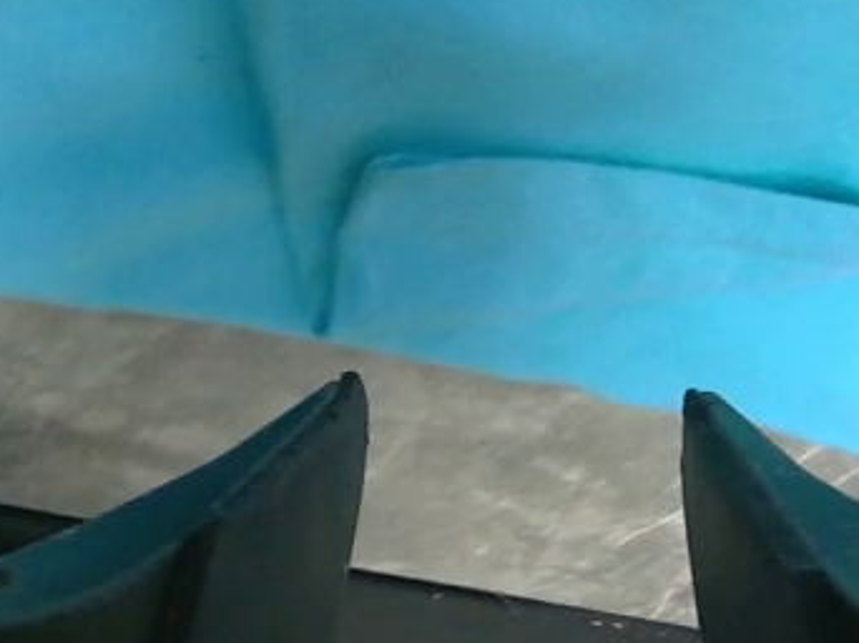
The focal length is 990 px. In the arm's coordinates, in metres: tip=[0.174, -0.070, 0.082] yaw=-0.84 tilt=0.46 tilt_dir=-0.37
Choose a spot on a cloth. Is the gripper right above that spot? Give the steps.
Cloth: pixel (619, 38)
Going straight down, the gripper lands at: (397, 180)
Error right in the picture ≈ 0.051 m
Error up in the picture ≈ 0.020 m
Picture right, in the arm's axes = (cos(yaw), sin(yaw)) = (cos(-0.84), sin(-0.84)) = (0.667, -0.745)
Picture up, in the arm's axes = (-sin(yaw), cos(yaw)) = (0.745, 0.667)
Move = error right × picture right + error up × picture up = 0.051 × (0.667, -0.745) + 0.020 × (0.745, 0.667) = (0.049, -0.025) m
Target = tip + move = (0.174, -0.070) + (0.049, -0.025) = (0.223, -0.095) m
Length of the move = √(0.049² + (-0.025)²) = 0.055 m
Lined up (within 0.02 m)? 0.055 ≥ 0.02, so no
